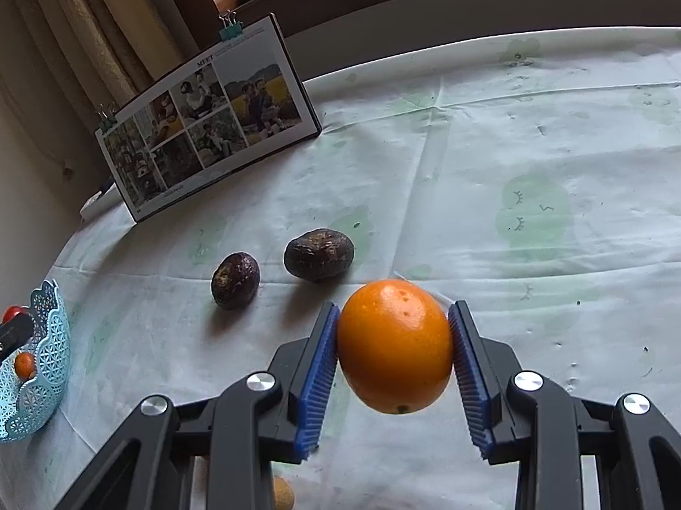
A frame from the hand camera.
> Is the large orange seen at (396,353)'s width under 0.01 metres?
No
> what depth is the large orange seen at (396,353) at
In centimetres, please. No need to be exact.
10 centimetres
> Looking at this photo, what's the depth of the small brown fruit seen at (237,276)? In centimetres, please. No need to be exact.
22 centimetres
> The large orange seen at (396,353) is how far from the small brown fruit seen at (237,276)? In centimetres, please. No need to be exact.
16 centimetres
